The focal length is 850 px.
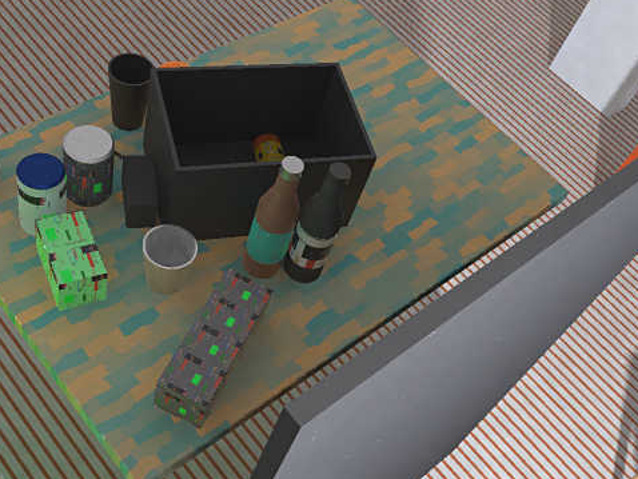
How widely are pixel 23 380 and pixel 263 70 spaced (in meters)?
1.149

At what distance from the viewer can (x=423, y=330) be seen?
2.276 ft

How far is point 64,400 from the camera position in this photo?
2.053 meters

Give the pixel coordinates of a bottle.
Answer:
[274, 222]

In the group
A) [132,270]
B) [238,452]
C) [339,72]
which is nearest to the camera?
[132,270]

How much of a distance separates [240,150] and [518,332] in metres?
0.560

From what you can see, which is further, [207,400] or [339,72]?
[339,72]

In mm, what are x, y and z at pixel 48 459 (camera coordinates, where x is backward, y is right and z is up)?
(-1960, -632, -515)

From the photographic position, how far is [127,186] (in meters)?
1.265

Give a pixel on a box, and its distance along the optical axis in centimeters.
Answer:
(212, 348), 112.5 centimeters

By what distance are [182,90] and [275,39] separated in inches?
14.67

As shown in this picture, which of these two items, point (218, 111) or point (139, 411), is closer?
point (139, 411)

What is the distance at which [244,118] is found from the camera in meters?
1.401

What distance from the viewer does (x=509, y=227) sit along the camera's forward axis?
147.8 centimetres

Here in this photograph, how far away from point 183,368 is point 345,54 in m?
0.790

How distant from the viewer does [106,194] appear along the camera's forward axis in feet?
4.233

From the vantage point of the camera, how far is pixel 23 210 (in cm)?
119.8

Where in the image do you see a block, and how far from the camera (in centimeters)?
[139,192], 126.3 centimeters

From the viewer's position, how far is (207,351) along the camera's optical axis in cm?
112.1

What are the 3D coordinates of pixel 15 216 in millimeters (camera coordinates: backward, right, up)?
(-1254, -452, 34)
